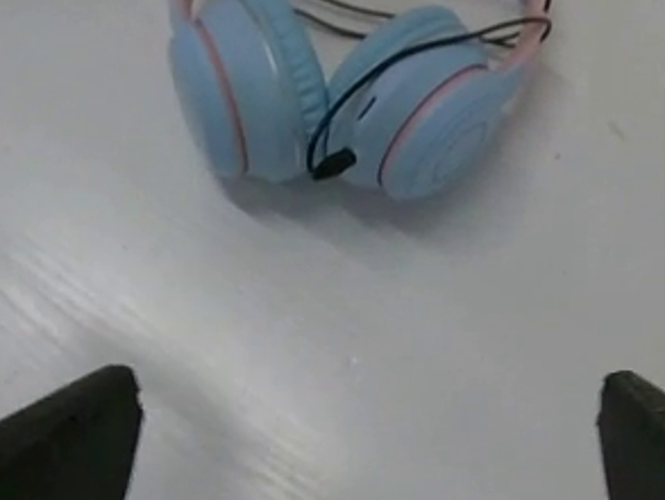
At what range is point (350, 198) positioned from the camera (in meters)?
0.420

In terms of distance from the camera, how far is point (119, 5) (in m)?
0.461

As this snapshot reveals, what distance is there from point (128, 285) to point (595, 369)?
212 millimetres

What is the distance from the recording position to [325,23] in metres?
0.449

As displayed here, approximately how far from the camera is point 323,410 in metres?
0.385

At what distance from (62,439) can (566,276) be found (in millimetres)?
318

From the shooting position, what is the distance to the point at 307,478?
0.374 m

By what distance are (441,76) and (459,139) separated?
1.14 inches

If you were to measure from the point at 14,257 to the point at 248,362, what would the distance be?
0.118m

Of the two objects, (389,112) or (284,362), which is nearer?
(389,112)

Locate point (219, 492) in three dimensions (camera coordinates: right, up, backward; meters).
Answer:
(-0.047, -0.101, -0.374)

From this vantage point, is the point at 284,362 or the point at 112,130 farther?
the point at 112,130

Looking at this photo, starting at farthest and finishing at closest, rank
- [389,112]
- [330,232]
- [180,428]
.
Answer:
1. [330,232]
2. [180,428]
3. [389,112]

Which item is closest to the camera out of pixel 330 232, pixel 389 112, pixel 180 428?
pixel 389 112

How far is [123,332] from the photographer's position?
0.400 m

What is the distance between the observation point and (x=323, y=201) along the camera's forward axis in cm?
42.0

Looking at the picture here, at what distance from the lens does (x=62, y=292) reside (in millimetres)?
407

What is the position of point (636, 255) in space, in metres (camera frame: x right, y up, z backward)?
(0.142, -0.003, -0.406)

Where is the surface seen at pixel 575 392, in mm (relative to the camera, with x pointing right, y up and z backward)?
(107, -62, -384)

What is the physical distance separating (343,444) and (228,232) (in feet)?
0.363

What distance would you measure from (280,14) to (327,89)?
0.036 m

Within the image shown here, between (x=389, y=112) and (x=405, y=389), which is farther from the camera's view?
(x=405, y=389)

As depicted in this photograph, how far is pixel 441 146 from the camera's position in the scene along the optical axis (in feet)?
1.200
